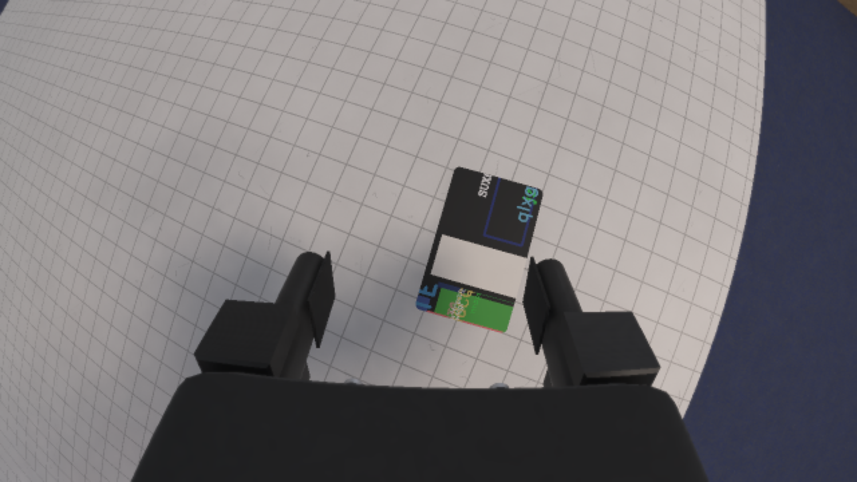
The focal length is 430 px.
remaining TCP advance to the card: 7.1 cm
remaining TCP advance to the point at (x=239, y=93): 14.4 cm
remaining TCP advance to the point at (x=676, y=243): 6.8 cm
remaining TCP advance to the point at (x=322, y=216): 8.8 cm
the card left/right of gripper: right
